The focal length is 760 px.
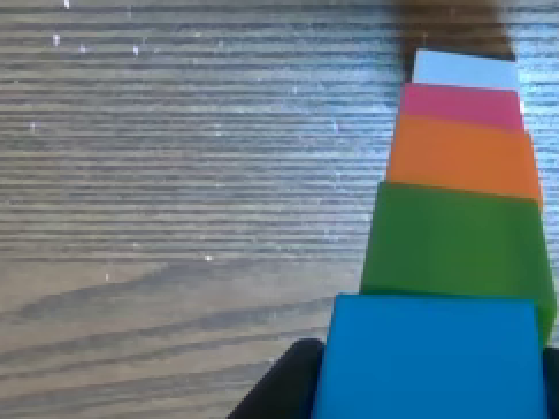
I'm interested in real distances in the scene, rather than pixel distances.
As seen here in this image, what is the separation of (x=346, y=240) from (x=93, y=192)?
0.072 m

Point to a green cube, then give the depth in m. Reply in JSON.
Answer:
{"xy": [458, 240], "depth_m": 0.104}

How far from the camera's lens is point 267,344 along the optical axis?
243mm

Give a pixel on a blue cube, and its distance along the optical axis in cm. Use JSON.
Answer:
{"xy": [429, 417], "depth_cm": 7.8}

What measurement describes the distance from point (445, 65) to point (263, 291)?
3.59 inches

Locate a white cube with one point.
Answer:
[465,74]

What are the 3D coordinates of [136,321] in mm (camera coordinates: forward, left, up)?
(248, 42, -34)

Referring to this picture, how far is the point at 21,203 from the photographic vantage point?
232mm

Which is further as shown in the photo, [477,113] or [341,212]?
[341,212]

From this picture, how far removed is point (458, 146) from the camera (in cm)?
12.6

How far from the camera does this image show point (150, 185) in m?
0.221

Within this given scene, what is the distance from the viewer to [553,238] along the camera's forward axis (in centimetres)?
20.4

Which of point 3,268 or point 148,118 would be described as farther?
point 3,268

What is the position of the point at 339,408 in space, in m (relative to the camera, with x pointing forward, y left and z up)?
(0.080, -0.007, -0.021)

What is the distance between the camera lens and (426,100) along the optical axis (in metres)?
0.144

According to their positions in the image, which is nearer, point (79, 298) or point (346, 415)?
point (346, 415)

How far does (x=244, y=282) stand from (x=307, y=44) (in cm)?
7.7

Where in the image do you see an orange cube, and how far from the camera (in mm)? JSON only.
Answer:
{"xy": [463, 155], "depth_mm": 124}

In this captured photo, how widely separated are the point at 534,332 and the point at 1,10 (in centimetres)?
16.6

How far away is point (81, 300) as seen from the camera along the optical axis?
248 millimetres

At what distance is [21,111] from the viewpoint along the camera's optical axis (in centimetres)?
21.6
